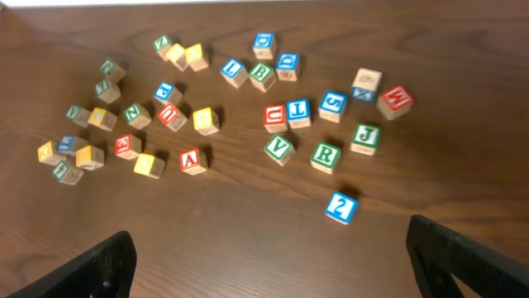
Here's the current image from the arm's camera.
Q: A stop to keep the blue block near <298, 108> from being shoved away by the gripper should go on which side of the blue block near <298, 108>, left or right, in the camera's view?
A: right
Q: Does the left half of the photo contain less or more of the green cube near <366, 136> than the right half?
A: less
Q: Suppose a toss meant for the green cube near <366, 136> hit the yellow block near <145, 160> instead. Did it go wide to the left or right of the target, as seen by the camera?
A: left
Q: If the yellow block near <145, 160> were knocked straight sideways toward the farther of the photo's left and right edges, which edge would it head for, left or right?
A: right
